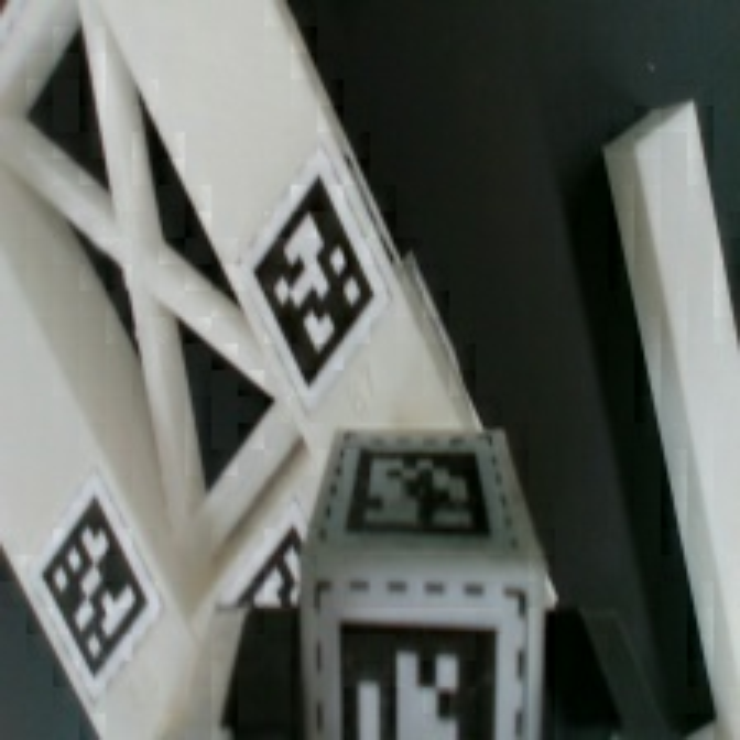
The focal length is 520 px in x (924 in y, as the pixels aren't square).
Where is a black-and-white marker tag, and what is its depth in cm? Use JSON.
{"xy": [100, 599], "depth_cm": 13.3}
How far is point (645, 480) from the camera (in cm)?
22.0
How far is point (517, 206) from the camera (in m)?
0.210
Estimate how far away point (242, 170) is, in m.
0.121
